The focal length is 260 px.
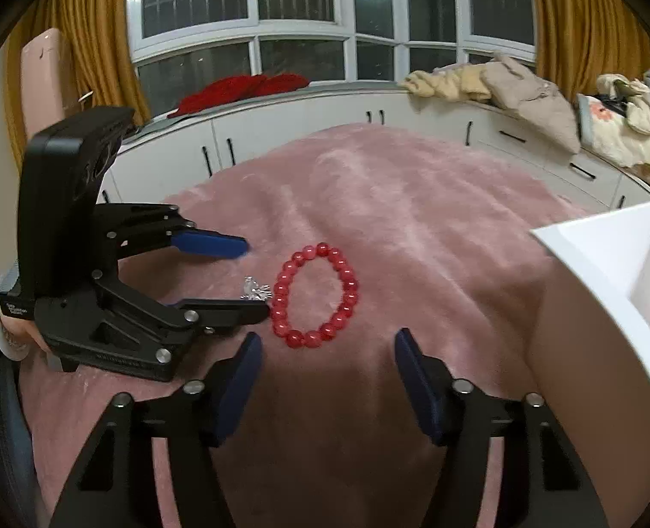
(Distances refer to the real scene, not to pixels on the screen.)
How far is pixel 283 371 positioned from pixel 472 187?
22.9cm

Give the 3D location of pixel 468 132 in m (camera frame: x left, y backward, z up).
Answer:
(-0.675, -0.995, 0.624)

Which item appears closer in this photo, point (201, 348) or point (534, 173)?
point (201, 348)

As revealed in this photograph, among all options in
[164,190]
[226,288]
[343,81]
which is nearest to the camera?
[226,288]

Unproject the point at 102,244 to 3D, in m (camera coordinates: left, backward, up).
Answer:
(0.131, -0.114, 0.012)

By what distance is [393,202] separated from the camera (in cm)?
21.6

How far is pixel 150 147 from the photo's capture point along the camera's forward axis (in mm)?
596

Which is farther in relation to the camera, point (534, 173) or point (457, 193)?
point (534, 173)

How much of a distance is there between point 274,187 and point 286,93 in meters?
0.844

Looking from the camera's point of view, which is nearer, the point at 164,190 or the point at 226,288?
the point at 226,288

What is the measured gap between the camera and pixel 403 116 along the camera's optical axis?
1.122m

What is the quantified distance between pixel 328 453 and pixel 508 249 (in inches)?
7.30

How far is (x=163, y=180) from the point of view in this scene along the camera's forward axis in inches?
26.70

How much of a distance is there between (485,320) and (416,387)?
0.079 m

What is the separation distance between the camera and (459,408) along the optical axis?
65 millimetres

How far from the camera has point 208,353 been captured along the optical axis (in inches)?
5.55

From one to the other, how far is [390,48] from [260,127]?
161.2 centimetres

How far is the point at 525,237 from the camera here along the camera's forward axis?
17.2 cm

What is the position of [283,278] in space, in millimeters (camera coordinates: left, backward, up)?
(27, -172, -10)

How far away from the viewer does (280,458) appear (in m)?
0.097

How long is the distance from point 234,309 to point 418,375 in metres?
0.101

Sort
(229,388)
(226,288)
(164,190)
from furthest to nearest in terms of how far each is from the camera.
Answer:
(164,190)
(226,288)
(229,388)

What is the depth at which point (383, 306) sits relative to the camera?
15.4 cm
